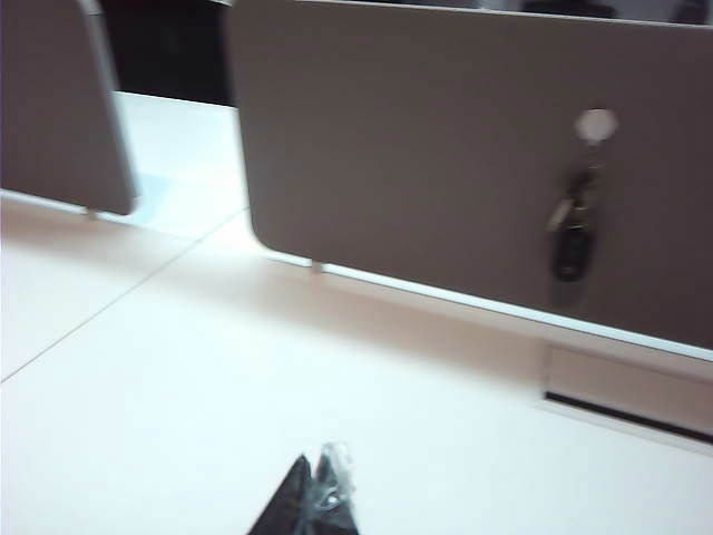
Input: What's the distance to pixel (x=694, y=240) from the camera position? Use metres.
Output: It's about 0.517 m away.
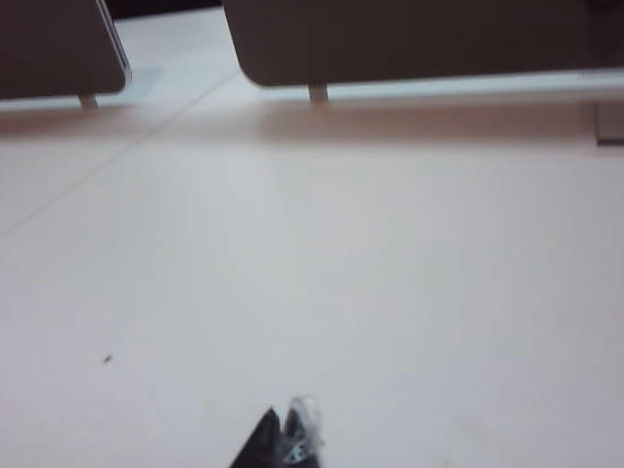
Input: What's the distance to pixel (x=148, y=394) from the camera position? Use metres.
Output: It's about 0.299 m away.
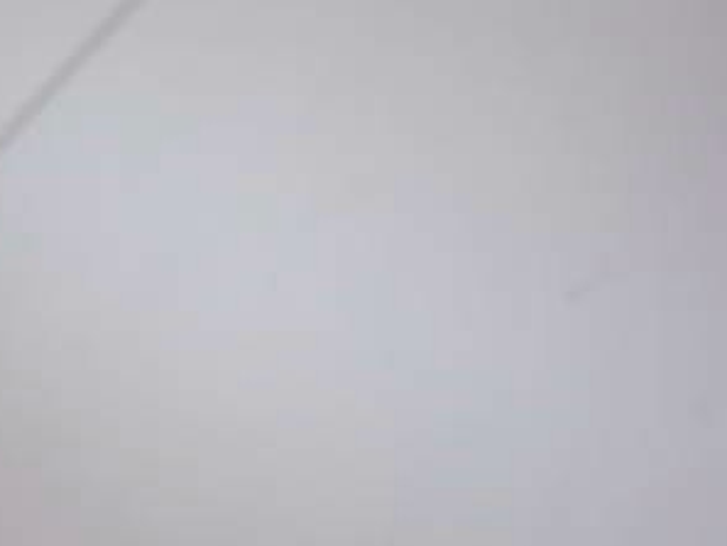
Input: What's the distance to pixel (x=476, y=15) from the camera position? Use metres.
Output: It's about 0.319 m away.
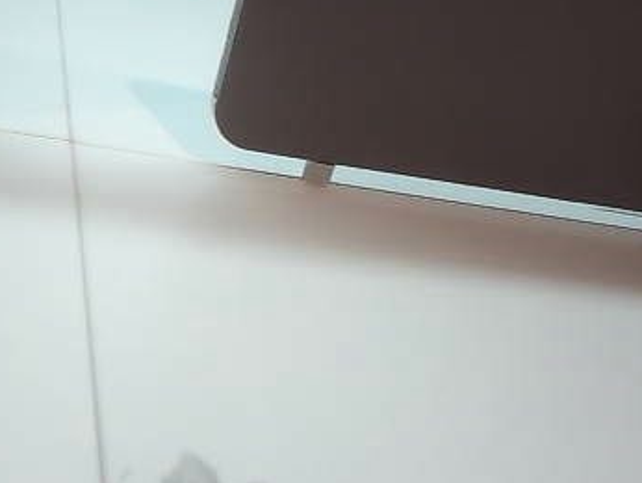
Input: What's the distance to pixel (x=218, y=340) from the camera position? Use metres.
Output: It's about 0.446 m away.
